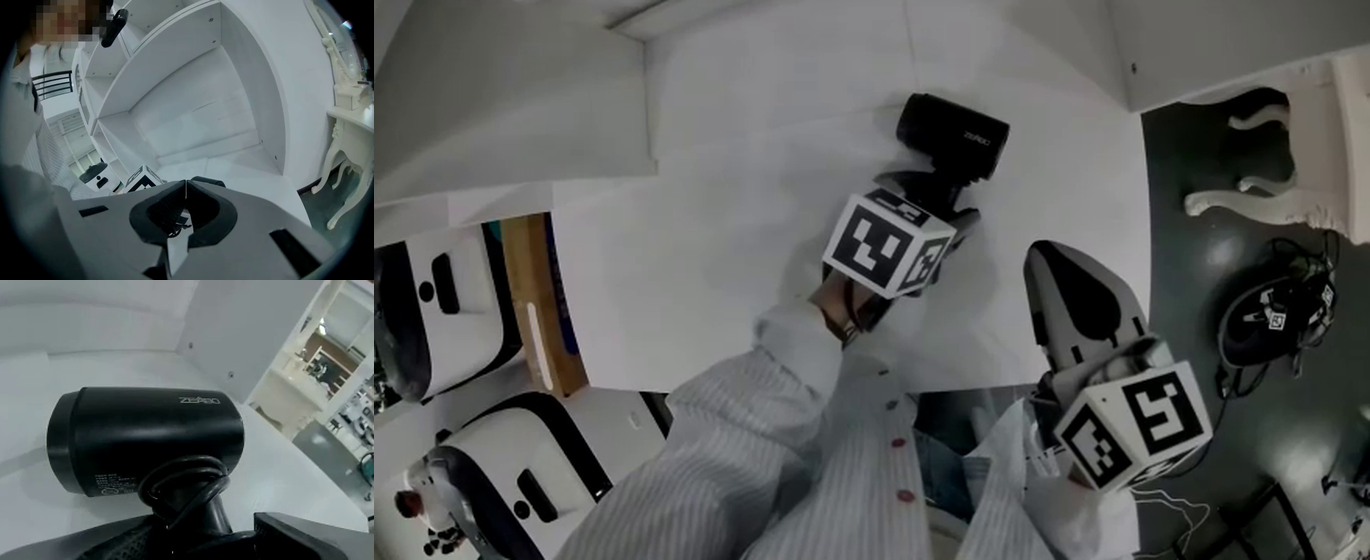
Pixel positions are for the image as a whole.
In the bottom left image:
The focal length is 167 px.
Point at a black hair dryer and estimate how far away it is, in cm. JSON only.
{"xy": [149, 442], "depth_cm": 8.0}
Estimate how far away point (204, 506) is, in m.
0.078
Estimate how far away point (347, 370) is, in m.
3.106
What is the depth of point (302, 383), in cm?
85.4
